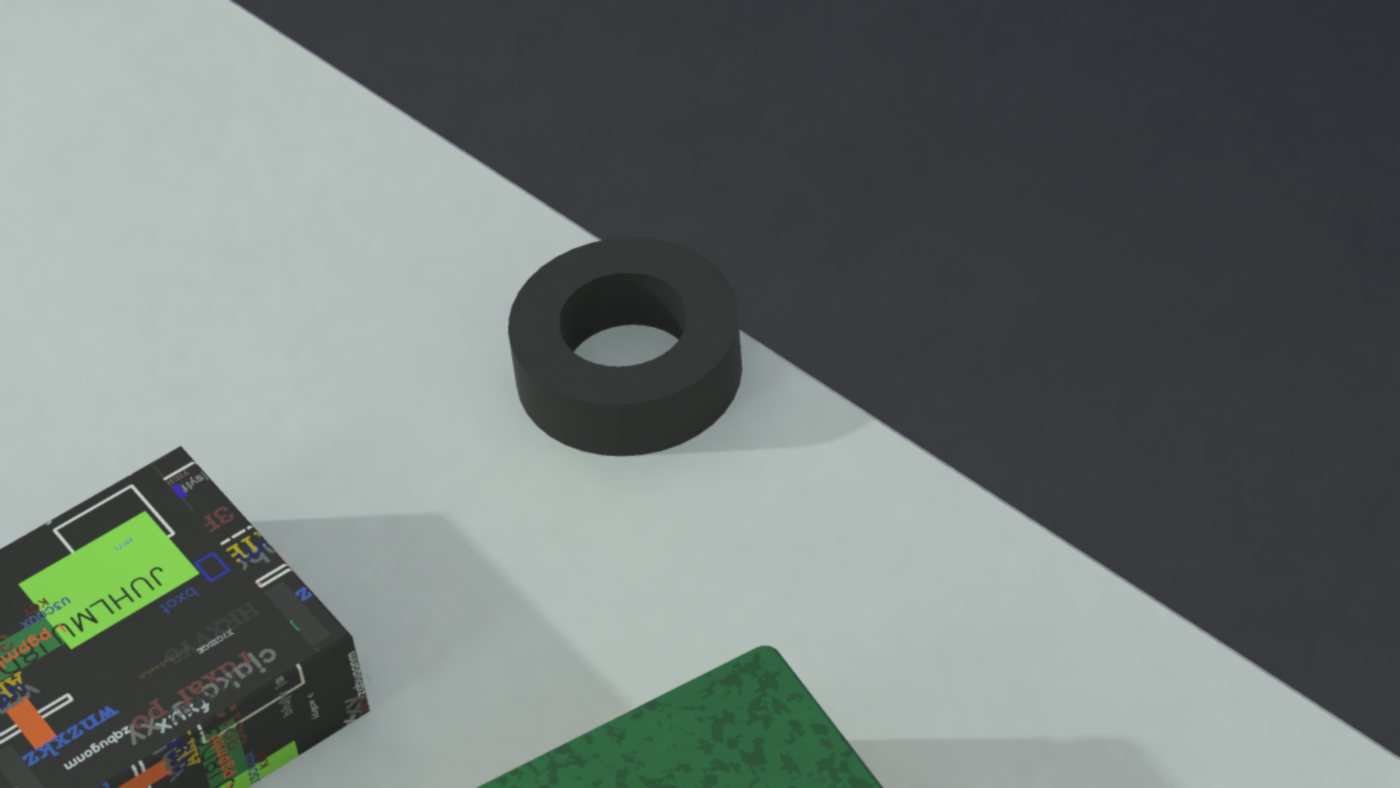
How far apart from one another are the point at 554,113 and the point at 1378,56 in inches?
22.05

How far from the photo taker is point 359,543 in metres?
0.740

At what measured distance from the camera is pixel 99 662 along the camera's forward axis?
2.240 feet

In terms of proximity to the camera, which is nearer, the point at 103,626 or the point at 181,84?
the point at 103,626

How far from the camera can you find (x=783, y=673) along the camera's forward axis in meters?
0.661

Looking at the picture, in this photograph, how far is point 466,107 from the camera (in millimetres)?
2101

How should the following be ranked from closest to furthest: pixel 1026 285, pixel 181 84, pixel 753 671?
pixel 753 671 < pixel 181 84 < pixel 1026 285

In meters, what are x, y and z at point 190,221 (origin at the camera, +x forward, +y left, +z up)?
(0.820, 0.136, 0.046)

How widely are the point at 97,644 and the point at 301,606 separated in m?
0.046

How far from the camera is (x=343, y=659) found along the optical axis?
68.7 cm

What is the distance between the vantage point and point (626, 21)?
7.058ft

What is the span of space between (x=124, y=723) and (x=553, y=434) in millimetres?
139

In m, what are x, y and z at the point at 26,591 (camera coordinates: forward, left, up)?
(0.698, 0.153, -0.045)

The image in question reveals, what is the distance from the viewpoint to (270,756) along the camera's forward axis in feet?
2.268

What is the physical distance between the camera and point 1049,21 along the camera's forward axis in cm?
212.4

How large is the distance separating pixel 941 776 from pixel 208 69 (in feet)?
1.032

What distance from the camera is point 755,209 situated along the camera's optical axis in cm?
201.6

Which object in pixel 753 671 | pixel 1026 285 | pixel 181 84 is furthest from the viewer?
pixel 1026 285

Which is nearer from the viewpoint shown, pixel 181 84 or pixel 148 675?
pixel 148 675

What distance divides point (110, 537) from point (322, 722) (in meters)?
0.066

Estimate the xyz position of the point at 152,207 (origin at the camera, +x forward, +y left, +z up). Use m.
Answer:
(0.824, 0.147, 0.050)

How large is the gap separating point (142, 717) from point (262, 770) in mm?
34
